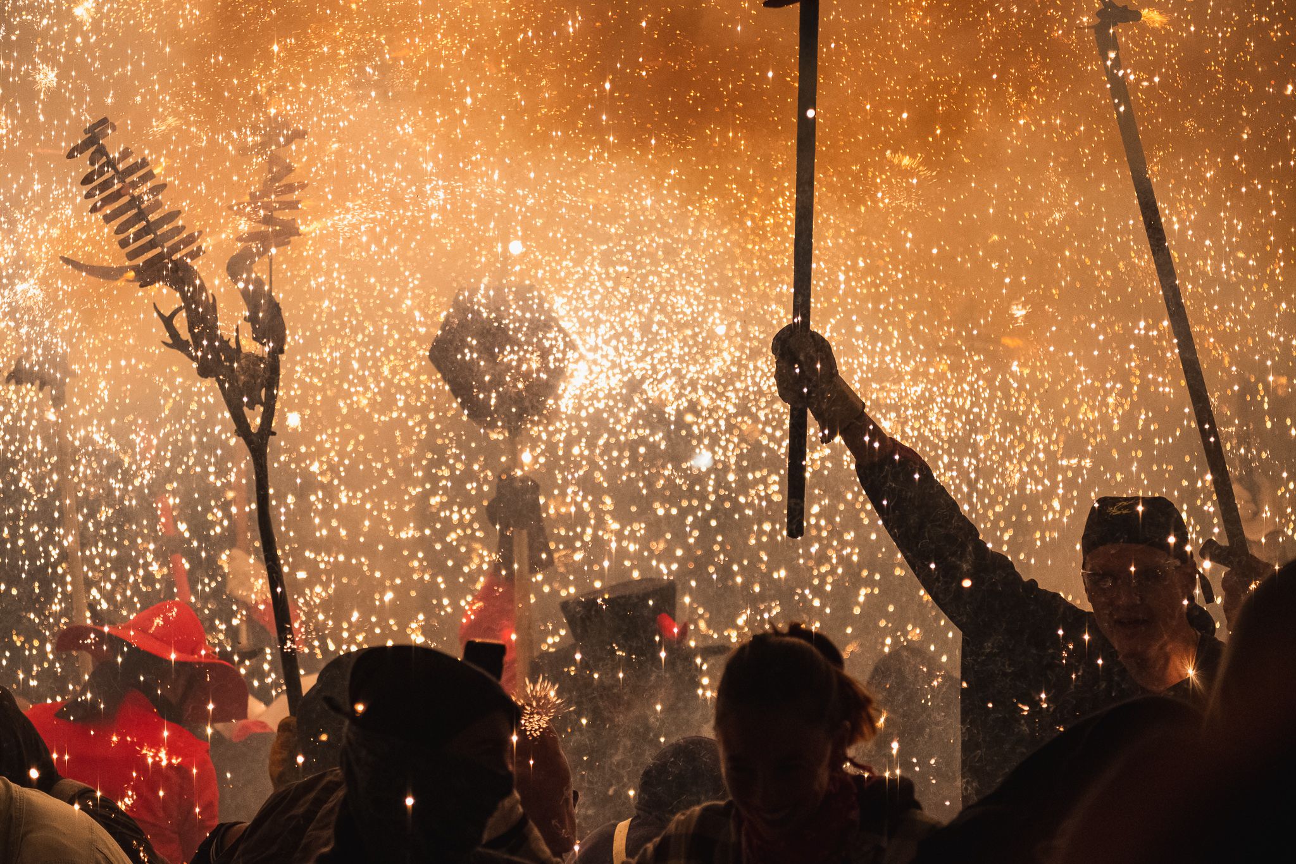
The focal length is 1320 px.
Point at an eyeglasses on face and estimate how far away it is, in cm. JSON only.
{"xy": [1129, 578], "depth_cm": 203.2}
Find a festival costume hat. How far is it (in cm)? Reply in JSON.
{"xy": [174, 647], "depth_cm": 267.0}
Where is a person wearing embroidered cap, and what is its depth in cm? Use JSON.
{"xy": [1014, 611], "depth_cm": 211.0}
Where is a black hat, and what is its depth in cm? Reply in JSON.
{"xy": [420, 694], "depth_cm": 145.1}
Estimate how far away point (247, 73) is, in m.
2.81
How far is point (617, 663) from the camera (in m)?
2.40
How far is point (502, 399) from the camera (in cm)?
251.1
